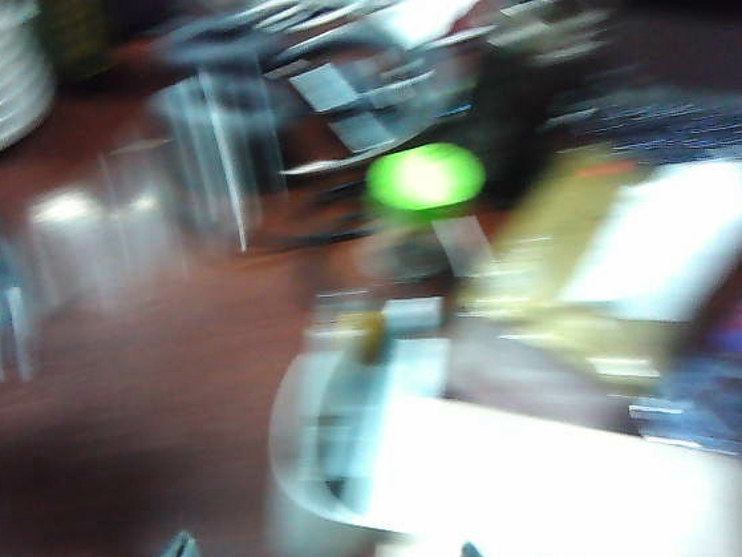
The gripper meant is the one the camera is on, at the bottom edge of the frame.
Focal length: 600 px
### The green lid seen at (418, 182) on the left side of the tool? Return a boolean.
False

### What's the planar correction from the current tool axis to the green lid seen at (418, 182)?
Right: 1.0 inches, down: 1.8 inches

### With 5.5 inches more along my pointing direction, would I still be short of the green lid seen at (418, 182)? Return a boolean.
True

